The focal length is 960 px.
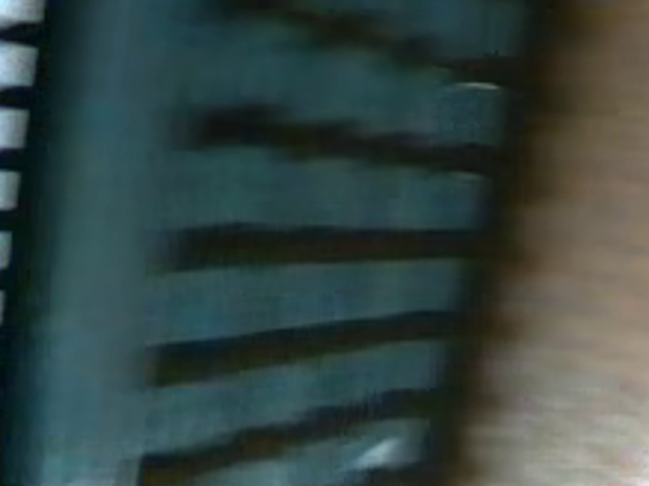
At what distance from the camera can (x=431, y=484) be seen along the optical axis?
0.156 metres

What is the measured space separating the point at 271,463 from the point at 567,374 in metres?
0.051

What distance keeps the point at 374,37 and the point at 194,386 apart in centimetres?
4.8

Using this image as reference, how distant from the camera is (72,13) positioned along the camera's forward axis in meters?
0.211

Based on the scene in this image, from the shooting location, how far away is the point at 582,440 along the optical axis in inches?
5.78

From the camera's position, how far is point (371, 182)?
0.129m

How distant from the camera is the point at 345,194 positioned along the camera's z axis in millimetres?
126

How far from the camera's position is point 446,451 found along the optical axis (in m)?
0.157

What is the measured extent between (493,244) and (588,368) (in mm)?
25

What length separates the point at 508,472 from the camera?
0.155 metres

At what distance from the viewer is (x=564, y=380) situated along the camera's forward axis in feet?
0.489

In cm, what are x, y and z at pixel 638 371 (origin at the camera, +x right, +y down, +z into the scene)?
(4.8, 2.0, 14.1)

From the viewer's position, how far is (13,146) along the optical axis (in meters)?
0.211

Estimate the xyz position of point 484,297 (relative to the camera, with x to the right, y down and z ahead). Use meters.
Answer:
(0.026, 0.009, 0.154)

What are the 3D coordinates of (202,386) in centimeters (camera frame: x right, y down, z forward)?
(-1.4, 1.7, 11.6)
